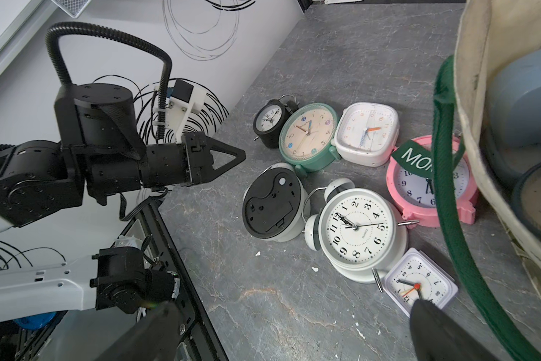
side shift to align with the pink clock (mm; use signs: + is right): 154
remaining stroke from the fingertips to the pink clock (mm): 226
